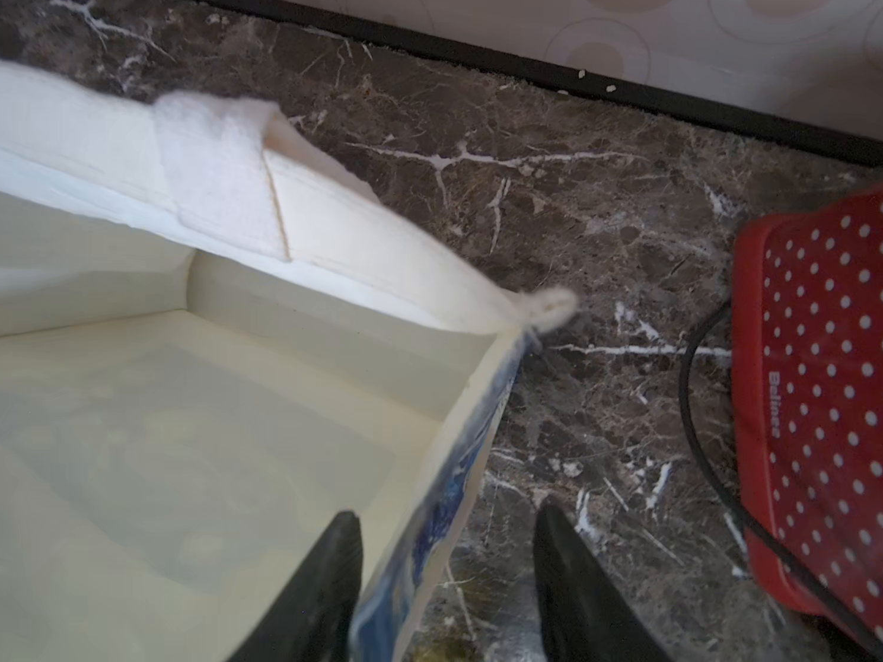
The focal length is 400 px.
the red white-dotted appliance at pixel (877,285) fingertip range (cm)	26.2
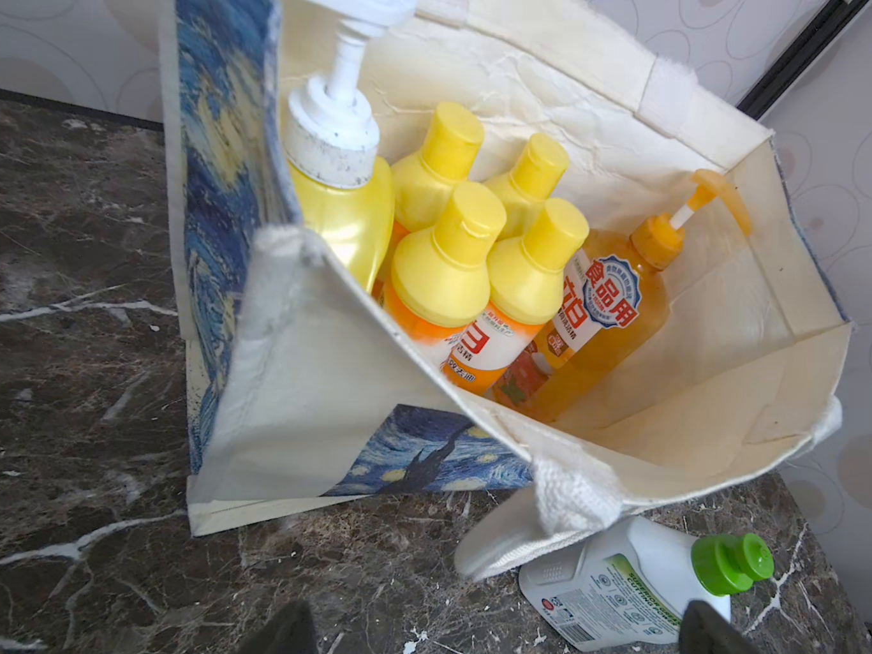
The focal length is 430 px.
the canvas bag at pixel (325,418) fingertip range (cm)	10.0
